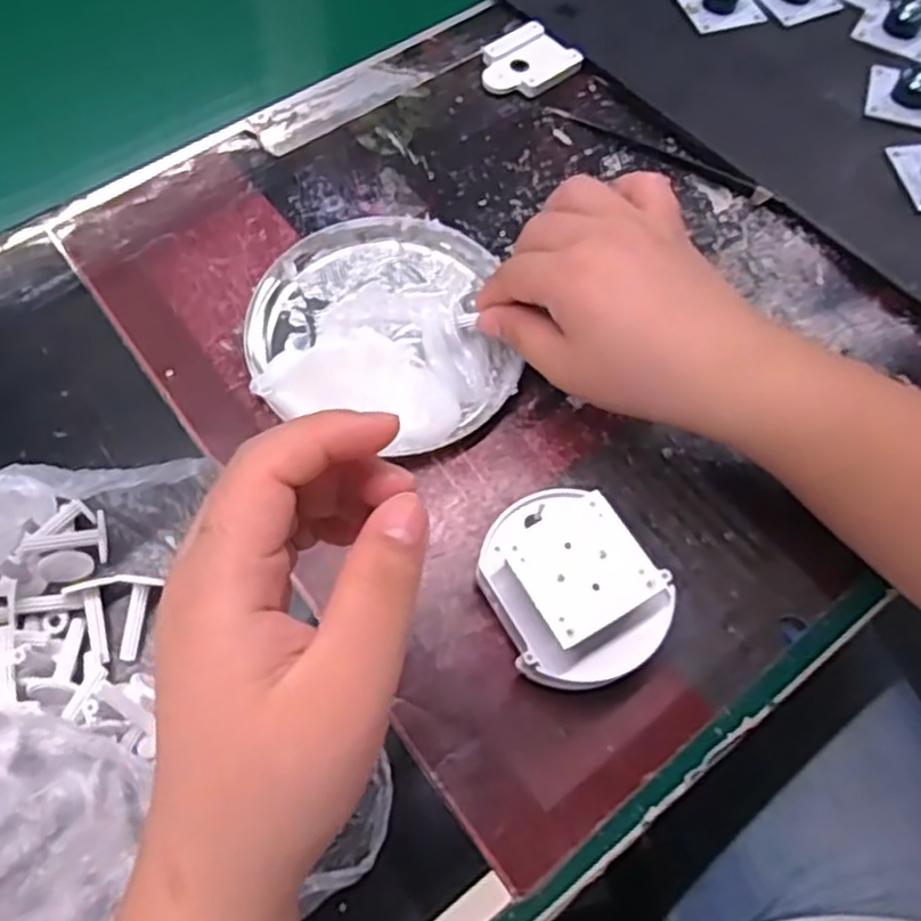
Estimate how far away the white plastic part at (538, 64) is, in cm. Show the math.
Edge pixels: (481, 58), (582, 58)
Real span: about 5.9 cm
Span in the image = 582 - 481 = 101 px
Focal length: about 770 px
Depth = focal length * real span / span in the image = 770 * 5.9 / 101 = 45.0 cm
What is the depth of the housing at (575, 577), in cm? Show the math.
Edge pixels: (572, 488), (572, 691)
Real span: about 7.6 cm
Span in the image = 691 - 488 = 203 px
Depth = focal length * real span / span in the image = 770 * 7.6 / 203 = 28.8 cm
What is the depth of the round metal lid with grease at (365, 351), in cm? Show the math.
Edge pixels: (246, 363), (523, 363)
Real span: about 12.8 cm
Span in the image = 523 - 246 = 277 px
Depth = focal length * real span / span in the image = 770 * 12.8 / 277 = 35.6 cm
